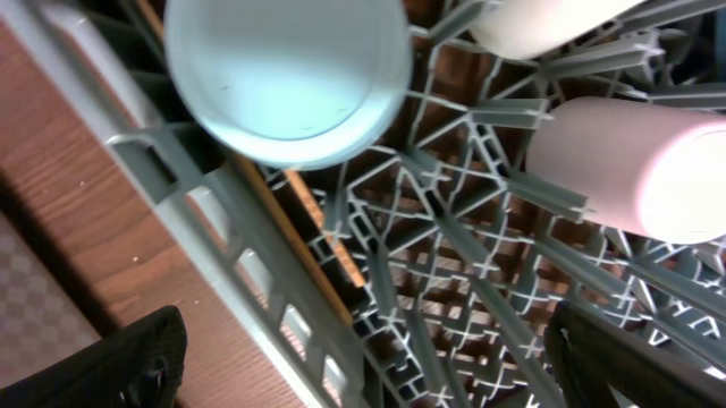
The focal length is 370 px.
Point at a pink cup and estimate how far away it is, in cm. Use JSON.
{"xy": [635, 164], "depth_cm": 15.9}
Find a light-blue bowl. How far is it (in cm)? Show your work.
Pixel: (285, 73)
Opposite edges: (175, 85), (408, 85)
Size in the image = 408 - 175 = 233 px
Actual size ~ 9.8 cm
Depth = focal length * actual size / size in the image = 370 * 9.8 / 233 = 15.6 cm
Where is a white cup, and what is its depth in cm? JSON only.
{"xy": [545, 22], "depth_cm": 17.1}
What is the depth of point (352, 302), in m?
0.27
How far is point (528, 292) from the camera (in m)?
0.26
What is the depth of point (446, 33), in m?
0.19
